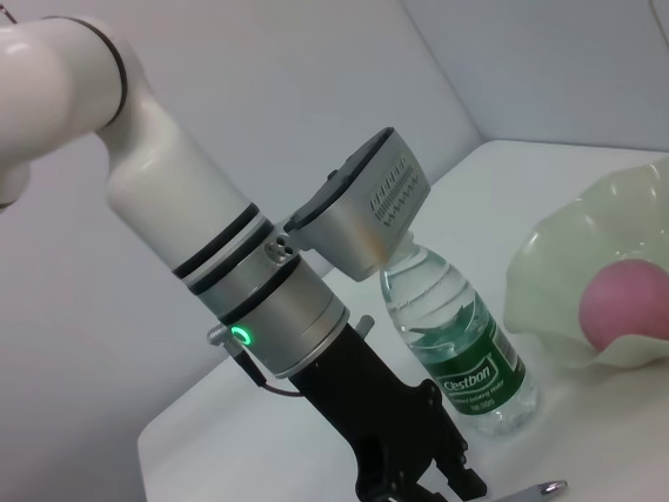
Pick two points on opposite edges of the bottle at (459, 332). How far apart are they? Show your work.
Actual size ≈ 5.6 cm
Edge pixels: (421, 361), (488, 311)
Size in pixels = sqrt((488 - 421)^2 + (361 - 311)^2) = 84 px
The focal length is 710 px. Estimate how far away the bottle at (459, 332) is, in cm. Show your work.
Depth = focal length * actual size / size in pixels = 710 * 5.6 / 84 = 47.3 cm
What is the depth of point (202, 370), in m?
0.90
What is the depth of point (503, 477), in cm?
47.1
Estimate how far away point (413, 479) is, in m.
0.40
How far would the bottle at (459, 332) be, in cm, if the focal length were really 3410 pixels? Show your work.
Depth = focal length * actual size / size in pixels = 3410 * 5.6 / 84 = 227.3 cm
